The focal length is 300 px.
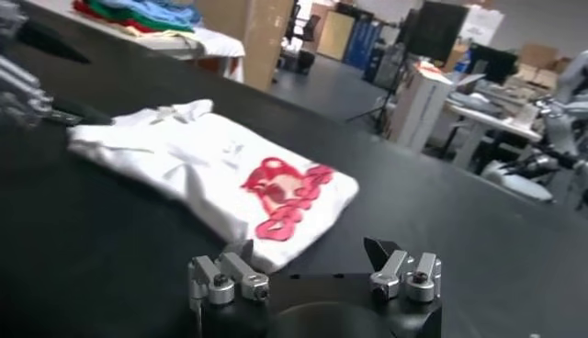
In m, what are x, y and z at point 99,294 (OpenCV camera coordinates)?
(-0.133, 0.082, 0.203)

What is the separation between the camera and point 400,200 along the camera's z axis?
43.1 cm

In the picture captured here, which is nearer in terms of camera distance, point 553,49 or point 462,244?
point 462,244

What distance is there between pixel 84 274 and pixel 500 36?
7191 mm

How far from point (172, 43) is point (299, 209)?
0.858 m

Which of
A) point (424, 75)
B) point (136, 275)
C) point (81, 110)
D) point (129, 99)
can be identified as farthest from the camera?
point (424, 75)

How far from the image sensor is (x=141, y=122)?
36.6 centimetres

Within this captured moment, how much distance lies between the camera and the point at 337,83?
531.6 centimetres

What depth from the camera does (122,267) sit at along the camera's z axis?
8.85 inches

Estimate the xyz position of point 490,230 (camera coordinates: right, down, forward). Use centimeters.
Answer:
(27.8, 8.0, 42.8)

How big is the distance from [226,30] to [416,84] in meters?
1.541

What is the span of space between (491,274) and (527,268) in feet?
0.233

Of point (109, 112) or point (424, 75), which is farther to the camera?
point (424, 75)

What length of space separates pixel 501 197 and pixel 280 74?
4.433 meters

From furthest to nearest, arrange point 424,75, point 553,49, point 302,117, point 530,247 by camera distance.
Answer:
1. point 553,49
2. point 424,75
3. point 302,117
4. point 530,247

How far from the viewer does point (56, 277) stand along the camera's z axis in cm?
20.5

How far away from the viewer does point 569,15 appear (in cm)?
513.9

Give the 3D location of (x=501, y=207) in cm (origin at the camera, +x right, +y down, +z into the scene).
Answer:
(34.8, 5.7, 50.7)

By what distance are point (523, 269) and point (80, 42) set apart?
0.916 m

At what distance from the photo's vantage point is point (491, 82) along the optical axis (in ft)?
11.028

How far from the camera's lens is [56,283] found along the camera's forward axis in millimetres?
201

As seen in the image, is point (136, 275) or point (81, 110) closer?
point (136, 275)

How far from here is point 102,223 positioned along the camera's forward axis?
0.254 m
